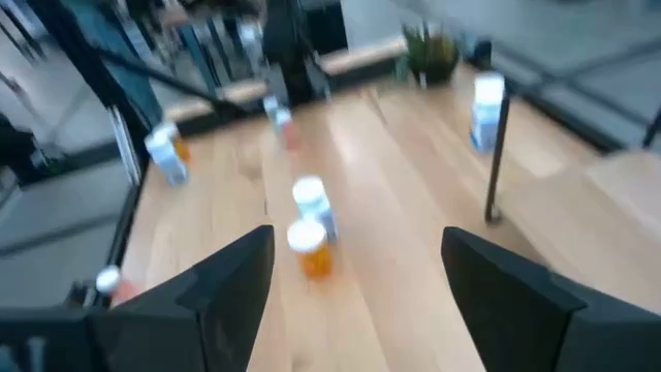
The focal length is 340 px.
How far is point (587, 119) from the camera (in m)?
0.50
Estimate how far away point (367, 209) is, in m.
0.48
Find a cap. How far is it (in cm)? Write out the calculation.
Location: (306, 233)
Opposite edges: (287, 235), (325, 235)
Apparent span = 325 - 287 = 38 px
True span ≈ 4.5 cm
Depth = focal length * true span / apparent span = 340 * 4.5 / 38 = 40.3 cm
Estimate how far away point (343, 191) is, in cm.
52.2
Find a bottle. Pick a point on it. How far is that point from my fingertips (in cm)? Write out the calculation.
Where the fingertips would meet: pixel (363, 242), depth ≈ 10.9 cm
Bottle: pixel (308, 190), depth ≈ 41.5 cm
Forward = object depth - fingertip depth = 41.5 - 10.9 = 30.6 cm
Right of the fingertips ≈ -3.8 cm
Down from the fingertips ≈ -1.2 cm
Total distance = sqrt(forward^2 + right^2 + down^2) = sqrt(30.6^2 + (-3.8)^2 + (-1.2)^2) = 30.9 cm
